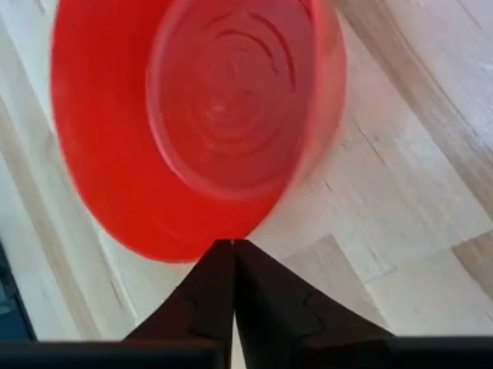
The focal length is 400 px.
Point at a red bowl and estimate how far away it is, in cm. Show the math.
Pixel: (199, 63)
Edge pixels: (55, 119), (339, 119)
Size in the image = 339 - 55 = 284 px
True size: about 10.7 cm
Distance = focal length * true size / size in the image = 400 * 10.7 / 284 = 15.1 cm
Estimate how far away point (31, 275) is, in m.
0.314
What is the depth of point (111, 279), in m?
0.240
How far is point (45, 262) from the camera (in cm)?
29.5
